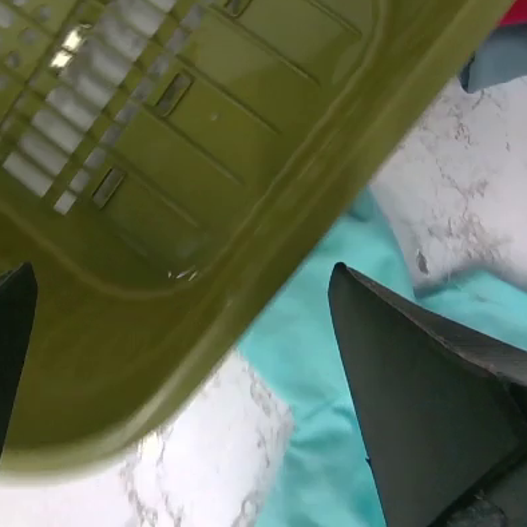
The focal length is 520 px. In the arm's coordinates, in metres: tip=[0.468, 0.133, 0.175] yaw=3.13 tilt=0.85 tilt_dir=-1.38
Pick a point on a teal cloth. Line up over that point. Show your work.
Teal cloth: pixel (321, 486)
Going straight down, the gripper lands at: (241, 233)
Offset right in the picture ≈ 0.044 m
Offset up in the picture ≈ -0.139 m
Picture right, in the arm's axes = (cos(yaw), sin(yaw)) = (cos(3.13), sin(3.13)) = (-1.000, 0.012)
Picture up, in the arm's axes = (-sin(yaw), cos(yaw)) = (-0.012, -1.000)
Move = offset right × picture right + offset up × picture up = 0.044 × (-1.000, 0.012) + (-0.139) × (-0.012, -1.000) = (-0.042, 0.140) m
Target = tip + move = (0.468, 0.133) + (-0.042, 0.140) = (0.426, 0.273) m
Distance to move = √((-0.042)² + 0.140²) = 0.146 m
Lined up before moving (within 0.02 m)? 0.146 ≥ 0.02, so no
